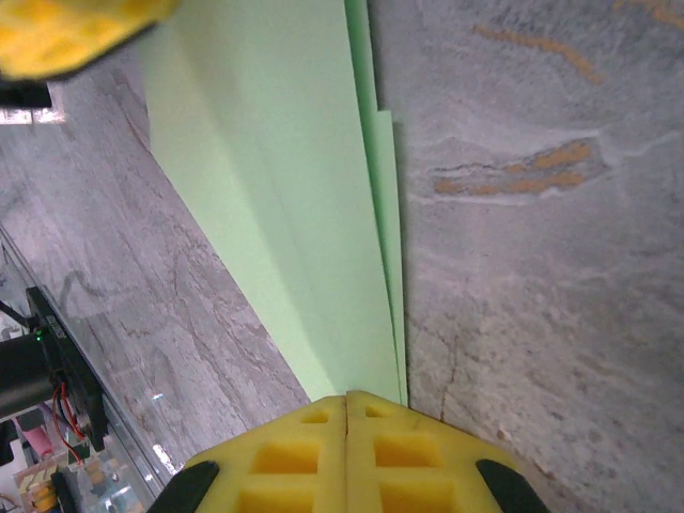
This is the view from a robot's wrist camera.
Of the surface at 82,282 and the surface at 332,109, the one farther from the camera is the surface at 82,282.
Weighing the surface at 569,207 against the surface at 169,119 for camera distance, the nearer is the surface at 569,207.
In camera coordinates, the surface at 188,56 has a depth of 11.3 cm.
